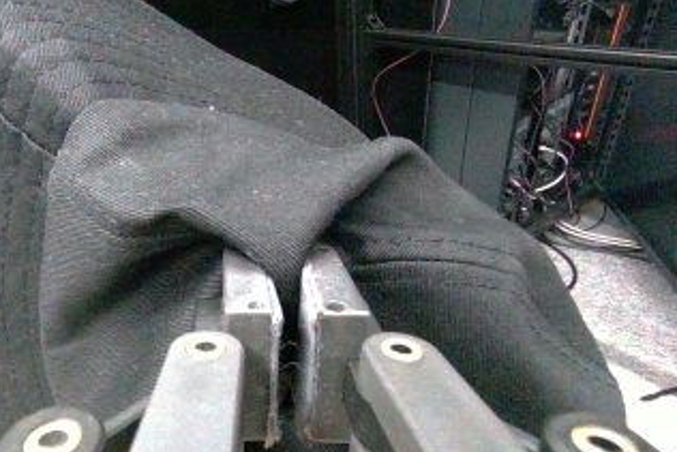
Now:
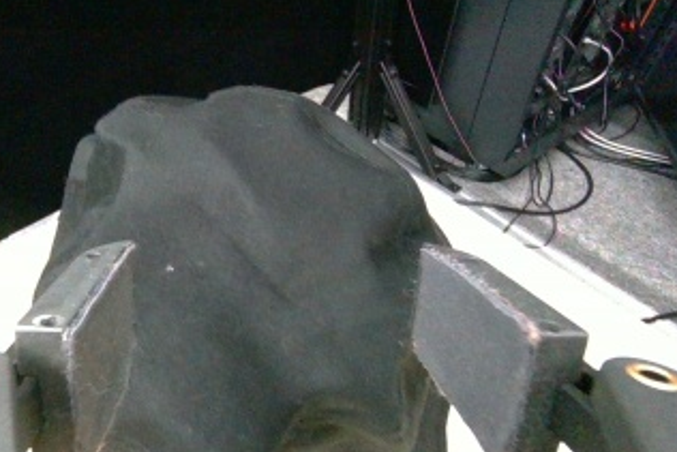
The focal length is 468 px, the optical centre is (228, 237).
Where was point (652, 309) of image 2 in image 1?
[655, 385]
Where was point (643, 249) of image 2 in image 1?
[635, 328]
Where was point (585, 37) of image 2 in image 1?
[540, 145]
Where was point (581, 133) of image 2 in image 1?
[557, 226]
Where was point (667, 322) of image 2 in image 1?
[670, 397]
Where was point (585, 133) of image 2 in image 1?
[561, 226]
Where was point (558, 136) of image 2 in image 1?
[537, 228]
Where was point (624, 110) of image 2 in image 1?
[593, 203]
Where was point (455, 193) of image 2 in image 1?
hidden
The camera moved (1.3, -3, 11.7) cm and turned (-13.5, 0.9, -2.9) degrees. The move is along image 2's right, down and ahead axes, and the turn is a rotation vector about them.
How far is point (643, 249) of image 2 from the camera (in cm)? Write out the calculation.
Match in image 1: (635, 328)
Lens distortion: small
Corrected for the turn = (635, 328) rotated by (13.5, -0.9, 2.9) degrees = (611, 236)
Shift in x = 611 − 643 = -32 px
Pixels from centre = 611 − 228 = 383 px
Depth = (focal length × move right − pixels from centre × move ahead) ÷ shift = (468 × 1.3 − 383 × 11.7) ÷ (-32) = (608.4 − 4481.1) ÷ (-32) = -3872.7 ÷ (-32) = 121.0 cm
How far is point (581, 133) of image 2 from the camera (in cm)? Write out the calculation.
Match in image 1: (557, 226)
Lens distortion: small
Corrected for the turn = (557, 226) rotated by (13.5, -0.9, 2.9) degrees = (559, 131)
Shift in x = 559 − 581 = -22 px
Pixels from centre = 559 − 228 = 331 px
Depth = (focal length × move right − pixels from centre × move ahead) ÷ shift = (468 × 1.3 − 331 × 11.7) ÷ (-22) = (608.4 − 3872.7) ÷ (-22) = -3264.3 ÷ (-22) = 148.4 cm
